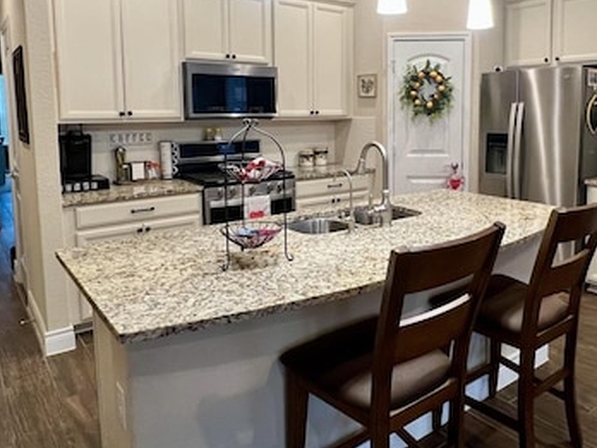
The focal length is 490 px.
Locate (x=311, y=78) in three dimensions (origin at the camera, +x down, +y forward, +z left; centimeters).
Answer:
(-128, 419, -12)

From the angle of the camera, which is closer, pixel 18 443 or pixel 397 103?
pixel 18 443

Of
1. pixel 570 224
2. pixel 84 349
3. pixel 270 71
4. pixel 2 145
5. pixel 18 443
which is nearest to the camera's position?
pixel 570 224

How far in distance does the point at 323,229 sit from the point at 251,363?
0.84 meters

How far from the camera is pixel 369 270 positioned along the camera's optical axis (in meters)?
1.64

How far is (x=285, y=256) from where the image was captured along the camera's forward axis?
1.83 metres

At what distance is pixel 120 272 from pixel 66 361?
174 centimetres

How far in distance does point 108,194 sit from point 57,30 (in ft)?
3.51

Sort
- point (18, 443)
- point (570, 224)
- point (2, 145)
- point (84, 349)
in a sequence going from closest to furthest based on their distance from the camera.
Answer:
point (570, 224)
point (18, 443)
point (84, 349)
point (2, 145)

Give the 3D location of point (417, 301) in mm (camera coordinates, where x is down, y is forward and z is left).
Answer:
(321, 2130, -520)

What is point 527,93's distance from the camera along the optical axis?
3.67 metres

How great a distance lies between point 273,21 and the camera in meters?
3.91

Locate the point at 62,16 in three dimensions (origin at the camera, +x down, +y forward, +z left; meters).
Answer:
(-1.31, 3.15, 1.45)

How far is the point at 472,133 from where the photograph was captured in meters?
4.09

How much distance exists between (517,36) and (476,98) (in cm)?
72

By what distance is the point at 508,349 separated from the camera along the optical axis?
105 inches

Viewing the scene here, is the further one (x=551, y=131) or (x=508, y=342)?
(x=551, y=131)

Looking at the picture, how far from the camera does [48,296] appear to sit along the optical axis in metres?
3.19

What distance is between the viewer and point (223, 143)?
4133 mm

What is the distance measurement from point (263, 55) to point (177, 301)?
9.60ft

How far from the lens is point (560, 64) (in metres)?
3.77

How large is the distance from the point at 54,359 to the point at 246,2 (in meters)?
2.72

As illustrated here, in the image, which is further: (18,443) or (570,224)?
(18,443)
